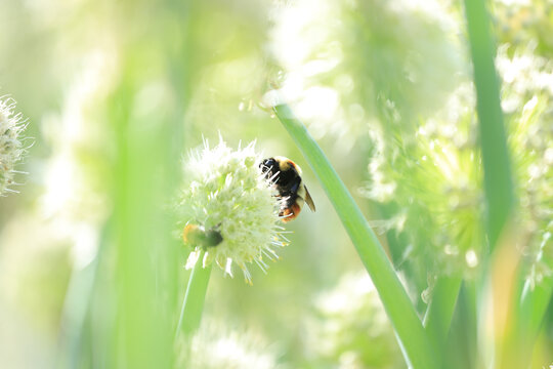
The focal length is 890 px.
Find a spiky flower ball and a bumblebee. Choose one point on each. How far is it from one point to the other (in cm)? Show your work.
Spiky flower ball: at (229, 209), depth ≈ 21.4 cm
Bumblebee: at (287, 186), depth ≈ 28.6 cm
Gap in the image plane ≈ 1.6 cm
Depth gap = 28.6 − 21.4 = 7.2 cm
Total distance = √(gap in the image plane² + depth gap²) = √(1.6² + 7.2²) = 7.4 cm
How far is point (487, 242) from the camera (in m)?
0.15
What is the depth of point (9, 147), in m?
0.21
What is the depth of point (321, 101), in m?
0.27
